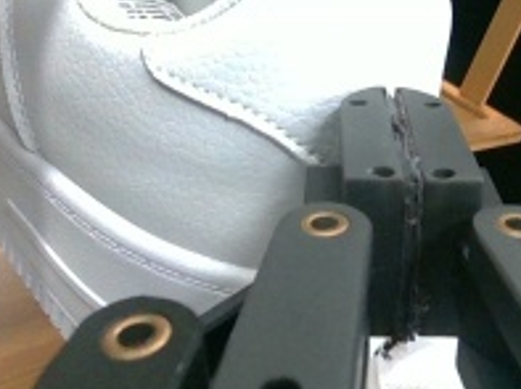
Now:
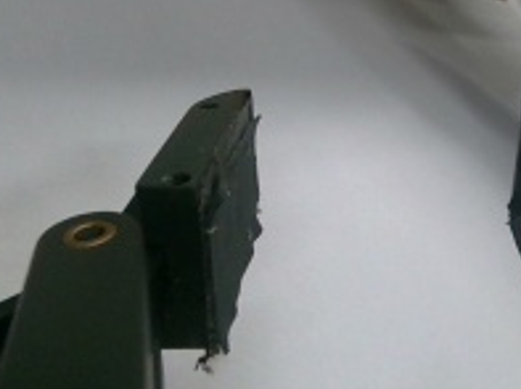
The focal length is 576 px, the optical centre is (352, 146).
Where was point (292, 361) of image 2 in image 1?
out of view
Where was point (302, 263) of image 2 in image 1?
out of view
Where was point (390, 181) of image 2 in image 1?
out of view
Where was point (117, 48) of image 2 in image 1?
out of view
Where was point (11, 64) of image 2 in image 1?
out of view
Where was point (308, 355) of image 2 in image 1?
out of view
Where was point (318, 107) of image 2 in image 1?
out of view
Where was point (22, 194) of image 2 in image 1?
out of view
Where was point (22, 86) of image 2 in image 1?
out of view
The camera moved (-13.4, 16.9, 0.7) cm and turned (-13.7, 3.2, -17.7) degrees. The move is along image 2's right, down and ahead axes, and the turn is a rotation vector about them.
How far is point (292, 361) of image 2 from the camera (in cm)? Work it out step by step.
Same point in image 1: out of view, so can't triangulate
Depth ≈ 15.2 cm
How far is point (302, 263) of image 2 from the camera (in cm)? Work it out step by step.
Same point in image 1: out of view, so can't triangulate
Depth ≈ 17.5 cm
